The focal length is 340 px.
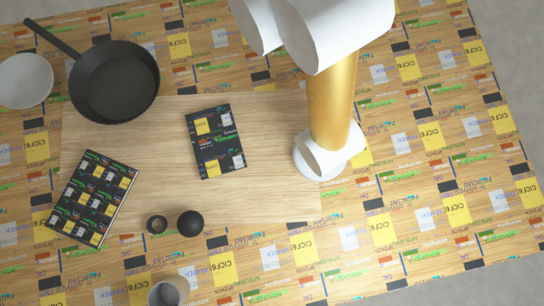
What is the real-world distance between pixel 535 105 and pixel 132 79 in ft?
6.117

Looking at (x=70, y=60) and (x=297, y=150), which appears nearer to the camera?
(x=297, y=150)

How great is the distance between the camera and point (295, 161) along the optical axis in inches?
34.12

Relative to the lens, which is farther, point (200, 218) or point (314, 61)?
point (200, 218)

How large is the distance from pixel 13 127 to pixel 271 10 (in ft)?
2.730

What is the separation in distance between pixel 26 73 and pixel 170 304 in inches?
29.00

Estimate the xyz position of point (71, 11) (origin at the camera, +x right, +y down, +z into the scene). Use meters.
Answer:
(-1.026, -0.727, 1.727)

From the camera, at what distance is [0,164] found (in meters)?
0.882

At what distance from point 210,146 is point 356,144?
1.254ft

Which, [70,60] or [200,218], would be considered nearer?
[200,218]

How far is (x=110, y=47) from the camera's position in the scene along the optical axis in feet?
3.017

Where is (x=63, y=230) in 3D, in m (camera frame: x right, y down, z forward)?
(-0.517, 0.192, 0.835)

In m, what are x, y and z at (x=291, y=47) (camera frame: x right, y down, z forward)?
(0.027, -0.147, 0.468)

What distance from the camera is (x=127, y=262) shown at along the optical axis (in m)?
0.841

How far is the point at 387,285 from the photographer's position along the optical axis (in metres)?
0.846

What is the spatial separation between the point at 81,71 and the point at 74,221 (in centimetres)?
39.9

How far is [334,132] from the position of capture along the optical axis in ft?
2.079

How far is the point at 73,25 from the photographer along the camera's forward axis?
3.173 feet

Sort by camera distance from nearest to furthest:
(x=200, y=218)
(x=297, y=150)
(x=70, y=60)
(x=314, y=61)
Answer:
(x=314, y=61) → (x=200, y=218) → (x=297, y=150) → (x=70, y=60)

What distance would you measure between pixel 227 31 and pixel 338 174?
51.8 cm

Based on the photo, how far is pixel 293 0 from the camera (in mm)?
396

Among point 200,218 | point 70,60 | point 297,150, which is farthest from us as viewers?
point 70,60

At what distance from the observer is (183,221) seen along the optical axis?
31.44 inches
